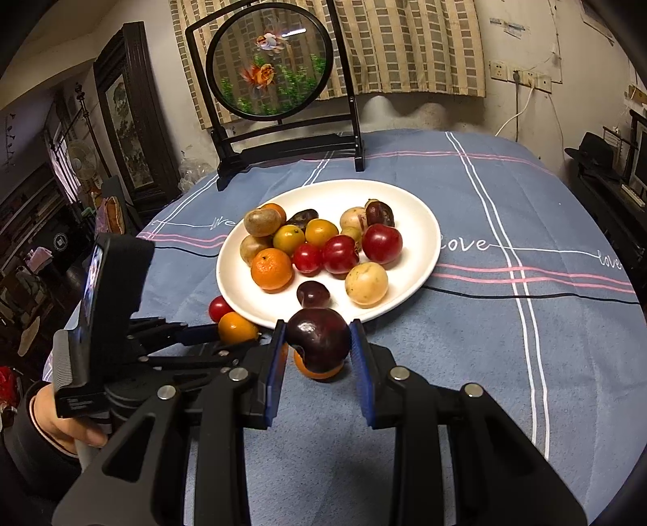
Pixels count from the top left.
Question: How far from the camera would you say the surface at <526, 245> is?
Answer: 220 mm or so.

Question: depth from camera for the surface at <162, 89>
Answer: 1056 mm.

Question: Camera distance of the surface at <261, 464>?
Answer: 135 mm.

Question: Tell me the distance from the camera to the surface at <404, 348>.
Answer: It's roughly 190 mm from the lens.

